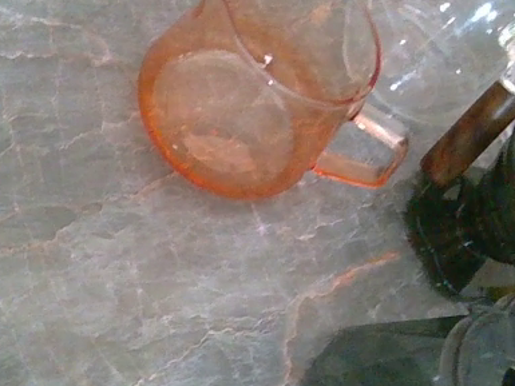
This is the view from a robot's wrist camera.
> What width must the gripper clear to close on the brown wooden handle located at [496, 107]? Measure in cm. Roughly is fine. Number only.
2
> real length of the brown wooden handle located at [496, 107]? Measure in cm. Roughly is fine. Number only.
6
